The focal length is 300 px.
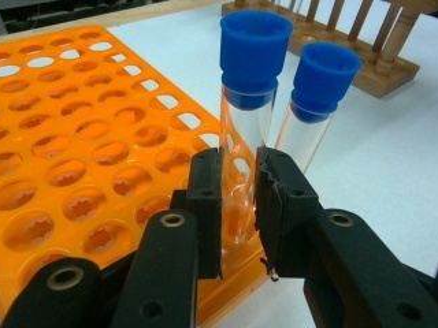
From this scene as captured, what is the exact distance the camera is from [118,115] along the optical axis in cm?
17.0

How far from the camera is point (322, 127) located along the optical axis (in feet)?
0.315

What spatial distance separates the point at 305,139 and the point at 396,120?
0.219 m

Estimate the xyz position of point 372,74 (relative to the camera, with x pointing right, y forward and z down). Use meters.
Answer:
(0.148, 0.288, -0.086)

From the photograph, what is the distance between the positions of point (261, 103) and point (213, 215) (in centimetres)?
3.1

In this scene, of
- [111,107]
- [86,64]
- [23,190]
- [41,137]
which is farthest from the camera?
[86,64]

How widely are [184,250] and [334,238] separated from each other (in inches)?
1.27

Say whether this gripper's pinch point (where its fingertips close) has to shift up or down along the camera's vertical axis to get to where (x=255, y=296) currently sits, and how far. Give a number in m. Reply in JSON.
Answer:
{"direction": "down", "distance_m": 0.059}

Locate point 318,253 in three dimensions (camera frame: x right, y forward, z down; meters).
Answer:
(0.023, 0.069, 0.021)

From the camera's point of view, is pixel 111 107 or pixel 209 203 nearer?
pixel 209 203

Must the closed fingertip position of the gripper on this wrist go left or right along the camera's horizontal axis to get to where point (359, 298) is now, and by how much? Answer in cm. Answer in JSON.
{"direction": "right", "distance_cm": 1.8}

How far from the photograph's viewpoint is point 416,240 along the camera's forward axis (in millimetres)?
181

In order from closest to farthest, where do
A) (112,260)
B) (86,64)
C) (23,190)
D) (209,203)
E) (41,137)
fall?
1. (209,203)
2. (112,260)
3. (23,190)
4. (41,137)
5. (86,64)

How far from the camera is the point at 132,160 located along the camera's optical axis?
0.144m

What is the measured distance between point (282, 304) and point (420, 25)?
458 mm

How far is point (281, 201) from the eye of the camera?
2.93 inches

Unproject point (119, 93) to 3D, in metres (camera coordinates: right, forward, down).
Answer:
(-0.062, 0.185, -0.044)

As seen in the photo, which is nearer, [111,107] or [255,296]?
[255,296]

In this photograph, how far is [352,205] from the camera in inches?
7.70

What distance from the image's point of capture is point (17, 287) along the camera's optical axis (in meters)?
0.099

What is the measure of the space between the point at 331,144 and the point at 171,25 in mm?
259

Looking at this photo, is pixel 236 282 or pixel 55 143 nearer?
pixel 236 282

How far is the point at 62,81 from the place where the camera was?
18.8 cm

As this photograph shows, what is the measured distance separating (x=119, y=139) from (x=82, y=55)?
0.333ft

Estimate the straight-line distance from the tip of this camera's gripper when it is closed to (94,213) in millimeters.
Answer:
62

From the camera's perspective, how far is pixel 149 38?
34.5 centimetres

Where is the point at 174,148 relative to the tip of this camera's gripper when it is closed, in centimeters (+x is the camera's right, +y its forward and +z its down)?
(-2.9, 3.9, -1.6)
